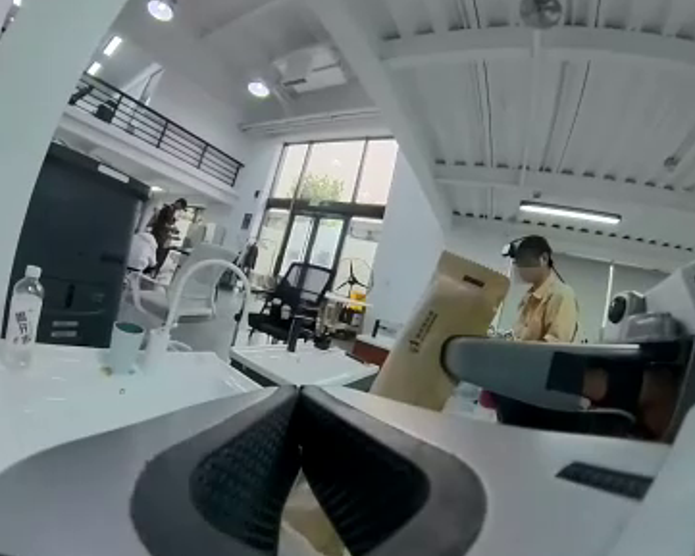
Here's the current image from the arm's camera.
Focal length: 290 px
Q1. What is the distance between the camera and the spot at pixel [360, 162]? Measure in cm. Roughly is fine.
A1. 584 cm.

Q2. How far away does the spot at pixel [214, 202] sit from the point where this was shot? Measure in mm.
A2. 6600 mm.

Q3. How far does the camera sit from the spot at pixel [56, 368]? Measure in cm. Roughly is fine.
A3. 43 cm.

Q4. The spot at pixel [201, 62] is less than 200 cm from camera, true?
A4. No.

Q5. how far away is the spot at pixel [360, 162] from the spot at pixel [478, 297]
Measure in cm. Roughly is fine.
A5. 616 cm.

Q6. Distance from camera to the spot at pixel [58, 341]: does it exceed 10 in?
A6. Yes.

